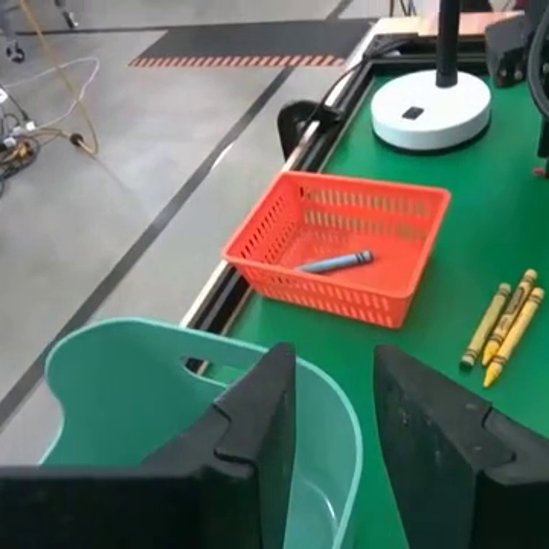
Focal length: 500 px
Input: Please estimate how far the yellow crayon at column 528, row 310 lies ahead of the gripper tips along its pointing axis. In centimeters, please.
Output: 22.7
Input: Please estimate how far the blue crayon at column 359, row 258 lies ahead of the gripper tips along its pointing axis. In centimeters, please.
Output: 30.2
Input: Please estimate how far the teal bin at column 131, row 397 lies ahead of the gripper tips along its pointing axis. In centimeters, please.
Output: 16.4
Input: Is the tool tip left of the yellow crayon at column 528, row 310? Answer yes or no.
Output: Yes
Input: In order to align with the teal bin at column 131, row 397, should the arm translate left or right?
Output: left
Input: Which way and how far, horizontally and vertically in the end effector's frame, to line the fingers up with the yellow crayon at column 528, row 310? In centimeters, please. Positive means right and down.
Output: 15.8, 8.6
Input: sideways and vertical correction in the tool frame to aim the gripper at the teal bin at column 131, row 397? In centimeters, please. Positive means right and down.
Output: -10.9, 11.7
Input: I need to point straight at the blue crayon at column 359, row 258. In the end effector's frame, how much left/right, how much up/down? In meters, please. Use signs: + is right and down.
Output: 0.046, 0.071
